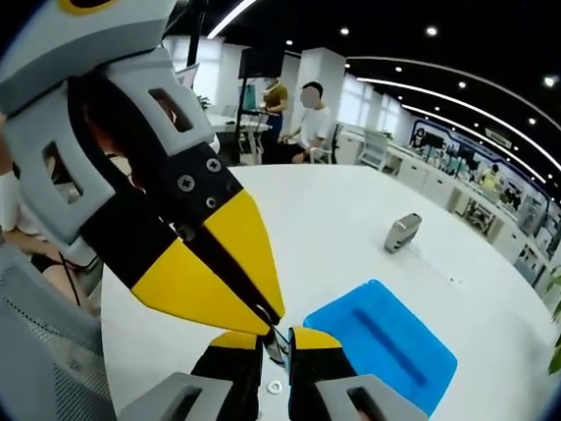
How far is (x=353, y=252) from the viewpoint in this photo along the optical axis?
14.27 inches

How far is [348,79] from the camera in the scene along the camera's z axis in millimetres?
4143

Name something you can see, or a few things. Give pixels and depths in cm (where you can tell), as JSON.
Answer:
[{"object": "grey mesh chair", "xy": [26, 359]}, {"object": "tweezers", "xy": [277, 348]}, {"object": "container", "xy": [380, 343], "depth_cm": 19.6}]

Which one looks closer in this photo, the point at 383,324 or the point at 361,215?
the point at 383,324

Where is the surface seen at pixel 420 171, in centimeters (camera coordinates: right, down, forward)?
(166.5, -49.8, 204.6)

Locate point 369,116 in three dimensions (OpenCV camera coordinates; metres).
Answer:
(2.331, -2.509, 4.720)

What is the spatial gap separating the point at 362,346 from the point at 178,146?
10.25 inches

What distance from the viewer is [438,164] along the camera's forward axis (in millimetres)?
3711

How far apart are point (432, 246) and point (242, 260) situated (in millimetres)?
547

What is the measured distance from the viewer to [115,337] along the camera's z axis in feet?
0.473

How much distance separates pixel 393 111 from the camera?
15.924 ft

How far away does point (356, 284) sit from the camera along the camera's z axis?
29.3 cm

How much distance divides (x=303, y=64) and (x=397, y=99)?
332.3 centimetres

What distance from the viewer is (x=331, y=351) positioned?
6.8cm

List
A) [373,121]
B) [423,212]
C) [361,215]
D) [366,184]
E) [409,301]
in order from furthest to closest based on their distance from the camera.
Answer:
1. [373,121]
2. [366,184]
3. [423,212]
4. [361,215]
5. [409,301]

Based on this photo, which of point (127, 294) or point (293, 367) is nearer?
point (293, 367)

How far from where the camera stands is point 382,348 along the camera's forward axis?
0.189m

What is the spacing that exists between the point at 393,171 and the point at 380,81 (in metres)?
3.094
